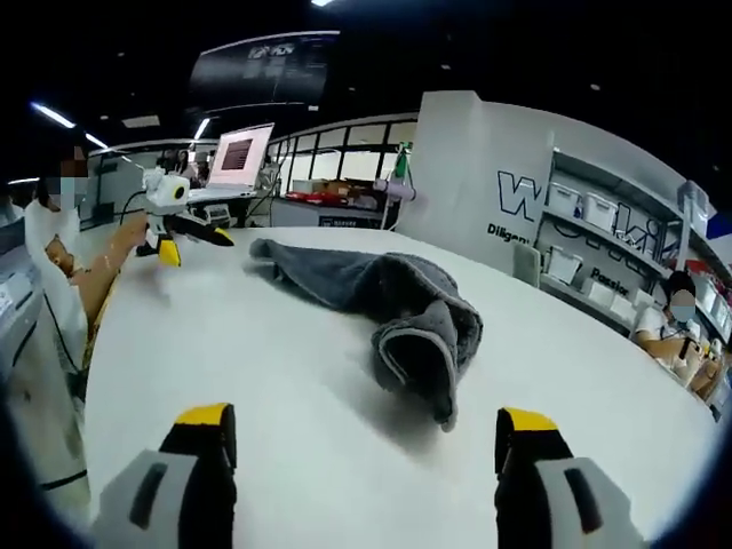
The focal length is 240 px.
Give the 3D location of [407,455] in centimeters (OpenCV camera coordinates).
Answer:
(3.0, 11.8, 14.7)

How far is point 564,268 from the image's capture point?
1522 millimetres

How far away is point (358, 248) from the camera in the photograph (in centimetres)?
72.4

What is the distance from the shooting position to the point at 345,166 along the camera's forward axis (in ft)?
13.537

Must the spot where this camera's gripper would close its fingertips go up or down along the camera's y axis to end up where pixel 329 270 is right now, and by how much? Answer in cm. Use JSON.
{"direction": "up", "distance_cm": 9.4}

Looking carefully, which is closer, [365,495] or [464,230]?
[365,495]

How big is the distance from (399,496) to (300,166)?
623.9 cm

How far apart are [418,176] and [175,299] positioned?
112.70 inches

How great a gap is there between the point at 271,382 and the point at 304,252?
0.273 metres

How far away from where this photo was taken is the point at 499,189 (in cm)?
212.8

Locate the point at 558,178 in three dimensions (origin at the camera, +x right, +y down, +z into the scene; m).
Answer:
(1.920, -1.172, 1.621)

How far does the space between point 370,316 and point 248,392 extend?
204mm

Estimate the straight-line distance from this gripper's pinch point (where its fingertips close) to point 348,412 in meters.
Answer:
0.070

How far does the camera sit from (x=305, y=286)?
0.346 m

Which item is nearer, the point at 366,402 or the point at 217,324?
the point at 366,402

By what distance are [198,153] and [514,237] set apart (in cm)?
726.9

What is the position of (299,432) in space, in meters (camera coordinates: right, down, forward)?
(-0.050, 0.100, 0.150)

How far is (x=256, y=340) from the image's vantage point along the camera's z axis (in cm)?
23.8

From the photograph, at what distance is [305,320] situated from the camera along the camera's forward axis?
296 millimetres

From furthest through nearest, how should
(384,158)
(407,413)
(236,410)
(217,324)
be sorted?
(384,158)
(217,324)
(407,413)
(236,410)

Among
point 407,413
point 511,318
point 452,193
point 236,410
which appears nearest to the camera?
point 236,410

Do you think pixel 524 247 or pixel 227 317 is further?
pixel 524 247

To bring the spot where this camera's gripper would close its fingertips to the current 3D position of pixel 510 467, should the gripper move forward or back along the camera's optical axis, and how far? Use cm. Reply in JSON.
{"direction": "back", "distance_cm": 6.6}

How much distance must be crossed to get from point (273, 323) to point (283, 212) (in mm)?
2709

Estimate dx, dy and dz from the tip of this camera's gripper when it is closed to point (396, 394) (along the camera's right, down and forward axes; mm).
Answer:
(16, 36, 81)

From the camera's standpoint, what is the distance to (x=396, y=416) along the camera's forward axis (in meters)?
0.183

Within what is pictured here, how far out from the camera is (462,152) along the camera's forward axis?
7.242 ft
